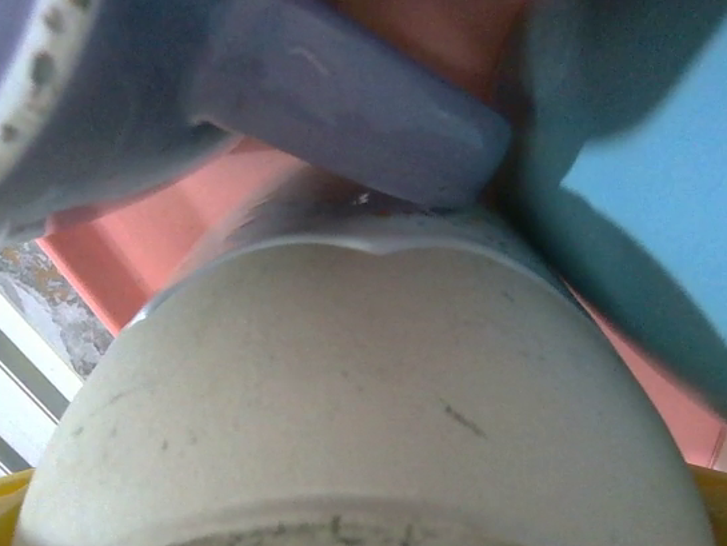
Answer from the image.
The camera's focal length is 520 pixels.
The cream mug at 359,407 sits 1.8 in from the camera.
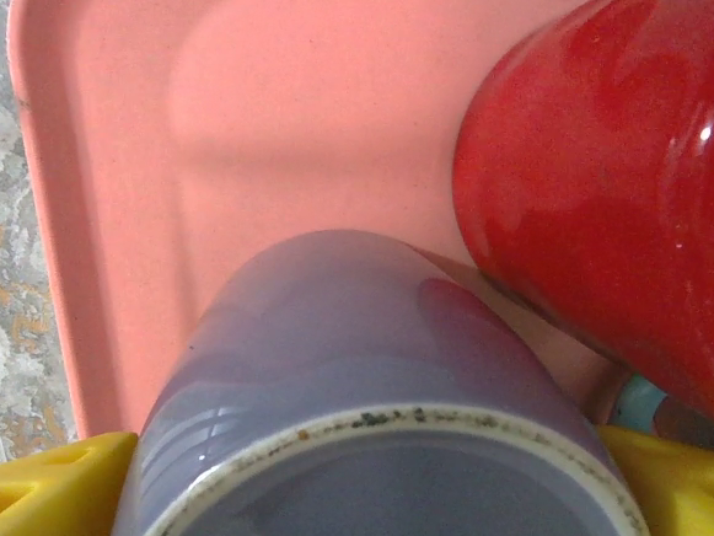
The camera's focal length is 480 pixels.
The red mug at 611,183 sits 2.6 in from the camera.
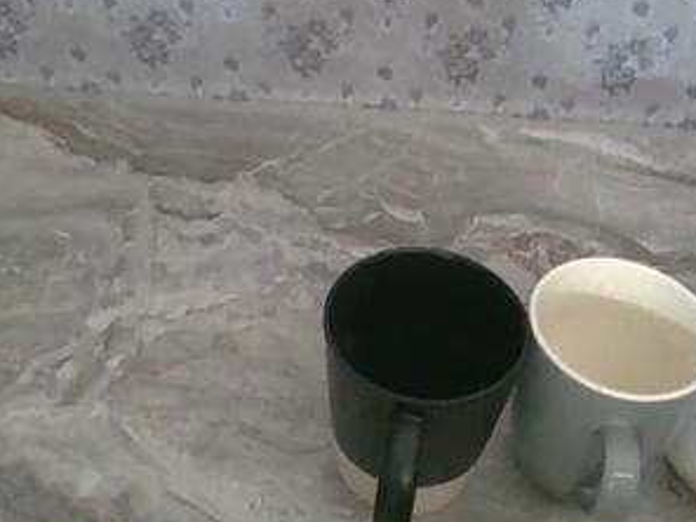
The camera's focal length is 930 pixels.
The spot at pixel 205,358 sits 19.8 in from the camera.
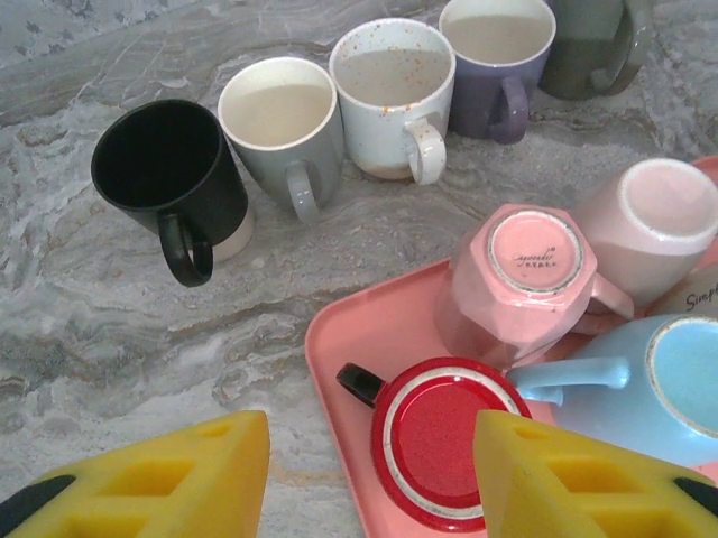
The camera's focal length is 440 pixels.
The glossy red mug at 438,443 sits 8.4 in from the camera.
